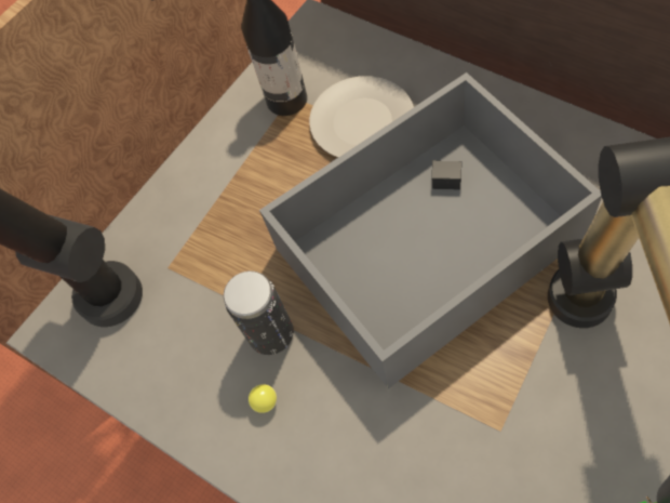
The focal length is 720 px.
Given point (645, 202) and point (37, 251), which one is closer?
point (645, 202)

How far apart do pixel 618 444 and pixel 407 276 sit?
38.8 centimetres

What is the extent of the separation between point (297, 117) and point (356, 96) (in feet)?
0.365

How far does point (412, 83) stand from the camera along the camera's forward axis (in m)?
1.298

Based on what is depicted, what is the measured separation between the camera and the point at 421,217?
3.805 ft

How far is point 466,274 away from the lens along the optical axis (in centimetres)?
110.3

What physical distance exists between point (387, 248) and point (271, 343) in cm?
24.3

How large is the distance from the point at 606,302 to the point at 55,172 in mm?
973

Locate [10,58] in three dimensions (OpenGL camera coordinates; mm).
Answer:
(-500, 297, -1144)

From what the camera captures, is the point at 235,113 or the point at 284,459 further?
the point at 235,113

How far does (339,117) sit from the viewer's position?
1.277 metres

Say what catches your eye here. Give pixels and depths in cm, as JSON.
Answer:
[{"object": "plate", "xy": [356, 111], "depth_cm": 127.8}, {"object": "block", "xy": [446, 175], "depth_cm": 115.2}, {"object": "jar", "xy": [258, 313], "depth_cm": 95.9}, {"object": "ball", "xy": [263, 398], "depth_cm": 101.9}]

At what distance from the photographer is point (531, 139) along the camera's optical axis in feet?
3.495

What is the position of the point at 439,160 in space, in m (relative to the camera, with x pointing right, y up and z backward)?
(0.177, 0.154, -1.207)

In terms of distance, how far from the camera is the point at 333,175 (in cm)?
110.1

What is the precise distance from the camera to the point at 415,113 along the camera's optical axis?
1.115 metres

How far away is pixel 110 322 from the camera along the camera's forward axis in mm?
1133

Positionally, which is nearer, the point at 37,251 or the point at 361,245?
the point at 37,251
